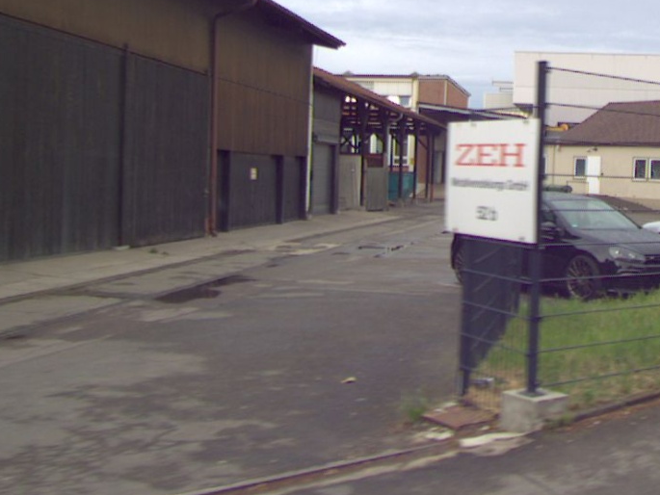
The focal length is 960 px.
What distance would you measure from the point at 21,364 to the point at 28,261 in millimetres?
8624

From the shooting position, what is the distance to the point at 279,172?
1195 inches

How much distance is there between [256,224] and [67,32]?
11526 millimetres

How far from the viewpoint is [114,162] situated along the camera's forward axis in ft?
64.9

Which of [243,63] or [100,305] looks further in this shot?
[243,63]

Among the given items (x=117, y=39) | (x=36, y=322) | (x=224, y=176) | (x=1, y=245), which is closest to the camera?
(x=36, y=322)

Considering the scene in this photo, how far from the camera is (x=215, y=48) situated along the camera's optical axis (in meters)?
24.1

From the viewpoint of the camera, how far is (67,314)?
38.3ft

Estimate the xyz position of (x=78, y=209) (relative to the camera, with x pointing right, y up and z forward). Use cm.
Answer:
(-456, 71, 1861)

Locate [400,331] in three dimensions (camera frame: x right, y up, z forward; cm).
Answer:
(76, -85, 1010)

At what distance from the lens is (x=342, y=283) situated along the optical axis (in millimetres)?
14888

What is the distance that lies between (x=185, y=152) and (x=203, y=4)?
3.68 metres

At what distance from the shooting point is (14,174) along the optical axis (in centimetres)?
1655

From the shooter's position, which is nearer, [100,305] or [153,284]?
[100,305]

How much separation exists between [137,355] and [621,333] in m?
4.18

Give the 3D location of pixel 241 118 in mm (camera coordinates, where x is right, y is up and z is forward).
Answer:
(-2314, 3392, 26491)

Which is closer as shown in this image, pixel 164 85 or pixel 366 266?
pixel 366 266

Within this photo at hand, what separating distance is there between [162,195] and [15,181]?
17.9ft

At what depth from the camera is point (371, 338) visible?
9.61m

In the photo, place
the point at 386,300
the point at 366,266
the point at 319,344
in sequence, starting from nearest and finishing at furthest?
the point at 319,344, the point at 386,300, the point at 366,266

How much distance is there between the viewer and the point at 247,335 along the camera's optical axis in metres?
9.89

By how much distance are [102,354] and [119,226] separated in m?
11.6

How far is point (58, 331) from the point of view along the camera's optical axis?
1056 centimetres
